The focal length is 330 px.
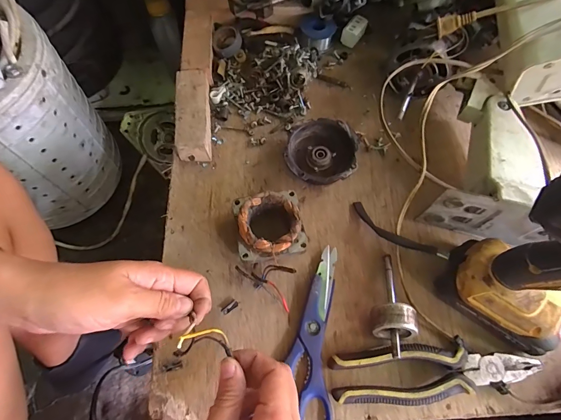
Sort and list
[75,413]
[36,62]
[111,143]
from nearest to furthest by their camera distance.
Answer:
[36,62] → [75,413] → [111,143]

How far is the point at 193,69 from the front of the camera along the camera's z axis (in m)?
0.436

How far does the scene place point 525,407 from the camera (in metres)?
0.315

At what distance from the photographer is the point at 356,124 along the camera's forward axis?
1.486ft

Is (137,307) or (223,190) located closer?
(137,307)

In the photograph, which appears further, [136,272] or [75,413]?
[75,413]

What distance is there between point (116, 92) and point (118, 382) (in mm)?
635

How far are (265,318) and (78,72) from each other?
71.6cm

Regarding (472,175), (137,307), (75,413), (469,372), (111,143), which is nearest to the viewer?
(137,307)

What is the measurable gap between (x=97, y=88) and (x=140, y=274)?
708 millimetres

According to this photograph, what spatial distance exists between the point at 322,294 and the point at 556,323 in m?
0.213

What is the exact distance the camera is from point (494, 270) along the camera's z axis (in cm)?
29.7

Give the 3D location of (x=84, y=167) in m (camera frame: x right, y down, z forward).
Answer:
(-0.363, -0.079, 0.603)

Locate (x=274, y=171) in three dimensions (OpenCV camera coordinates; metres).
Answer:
(-0.007, -0.050, 0.417)

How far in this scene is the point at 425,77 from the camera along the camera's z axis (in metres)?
0.420

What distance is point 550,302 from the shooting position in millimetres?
300

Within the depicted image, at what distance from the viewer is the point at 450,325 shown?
0.344 metres

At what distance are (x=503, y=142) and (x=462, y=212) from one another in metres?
0.093

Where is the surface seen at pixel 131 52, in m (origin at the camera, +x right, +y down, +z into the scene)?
(-0.370, -0.390, 0.806)

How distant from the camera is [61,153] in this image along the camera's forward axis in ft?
1.775

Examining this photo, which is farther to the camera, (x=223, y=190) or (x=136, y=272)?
(x=223, y=190)

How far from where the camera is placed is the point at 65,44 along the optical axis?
690 mm

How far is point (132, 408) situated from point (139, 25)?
0.792 meters
